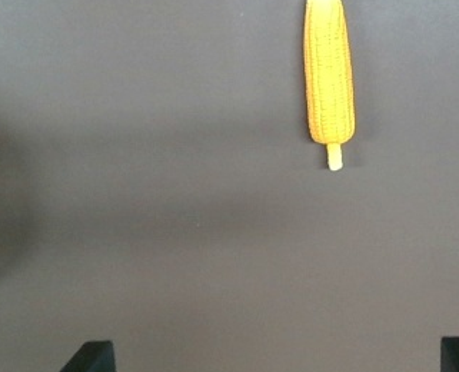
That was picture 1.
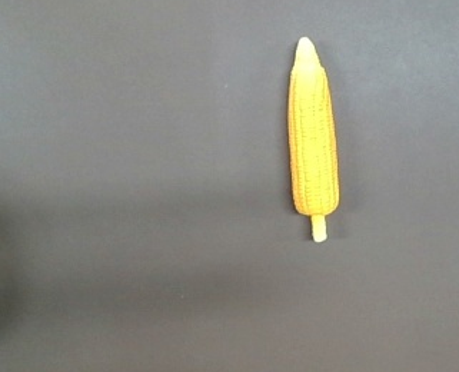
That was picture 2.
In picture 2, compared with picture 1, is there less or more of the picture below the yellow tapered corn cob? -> Less.
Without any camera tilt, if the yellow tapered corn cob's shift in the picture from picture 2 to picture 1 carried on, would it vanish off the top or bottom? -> Top.
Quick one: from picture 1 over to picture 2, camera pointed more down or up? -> Up.
